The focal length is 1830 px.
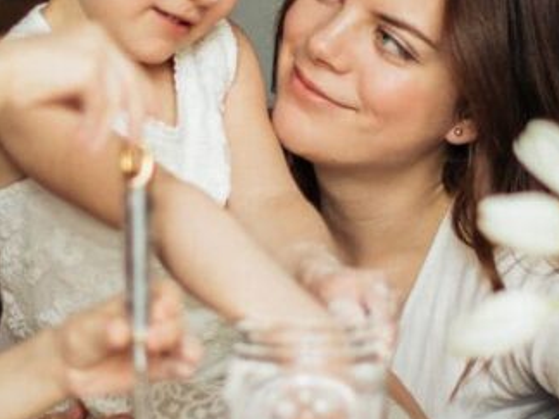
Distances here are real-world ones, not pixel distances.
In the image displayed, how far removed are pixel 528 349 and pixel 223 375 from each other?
34 centimetres

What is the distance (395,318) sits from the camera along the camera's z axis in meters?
1.95

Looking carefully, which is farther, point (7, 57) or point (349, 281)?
point (349, 281)

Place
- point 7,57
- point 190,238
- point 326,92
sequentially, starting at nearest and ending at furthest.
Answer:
point 7,57 → point 190,238 → point 326,92

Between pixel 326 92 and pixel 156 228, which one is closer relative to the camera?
pixel 156 228

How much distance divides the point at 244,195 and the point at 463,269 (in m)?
0.26

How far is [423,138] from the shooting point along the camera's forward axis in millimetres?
2017

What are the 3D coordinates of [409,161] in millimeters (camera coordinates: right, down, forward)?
(146, -54, 2059)

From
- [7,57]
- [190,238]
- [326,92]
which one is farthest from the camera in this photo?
[326,92]

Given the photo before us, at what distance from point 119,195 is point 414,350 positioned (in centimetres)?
51

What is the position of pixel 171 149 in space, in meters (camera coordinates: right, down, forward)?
(-0.11, -0.06, 1.87)

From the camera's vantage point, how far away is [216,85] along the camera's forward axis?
1.94 meters

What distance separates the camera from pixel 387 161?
2.02 m

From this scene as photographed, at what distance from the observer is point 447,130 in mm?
2039

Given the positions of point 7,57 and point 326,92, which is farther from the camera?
point 326,92

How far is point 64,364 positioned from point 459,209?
78 centimetres

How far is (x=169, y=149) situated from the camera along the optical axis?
73.6 inches

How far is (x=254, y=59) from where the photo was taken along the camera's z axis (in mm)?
1992

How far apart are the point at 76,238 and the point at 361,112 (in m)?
0.36

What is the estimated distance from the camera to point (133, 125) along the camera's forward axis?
1.20 metres

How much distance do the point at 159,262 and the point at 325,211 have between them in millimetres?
518

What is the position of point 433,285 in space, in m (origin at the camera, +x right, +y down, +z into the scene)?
(0.17, 0.08, 1.99)

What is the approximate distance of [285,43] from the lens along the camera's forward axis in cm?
204
